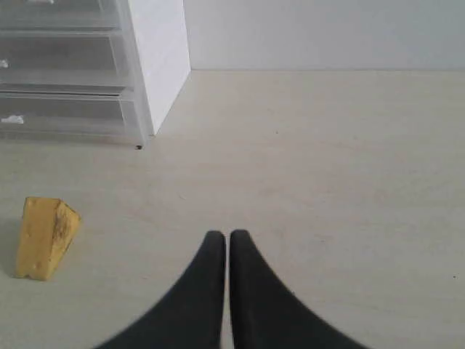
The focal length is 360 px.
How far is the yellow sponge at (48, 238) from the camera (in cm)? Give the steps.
Real size ≈ 7.2 cm
Edges: (42, 281), (54, 198)
Size in the image = √((54 - 42)² + (281 - 198)²) = 84 px
Distance from the camera = focal length × real size / size in the image = 360 × 7.2 / 84 = 30.9 cm
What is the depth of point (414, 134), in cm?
47.0
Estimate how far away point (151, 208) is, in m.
0.377
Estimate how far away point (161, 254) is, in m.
0.328
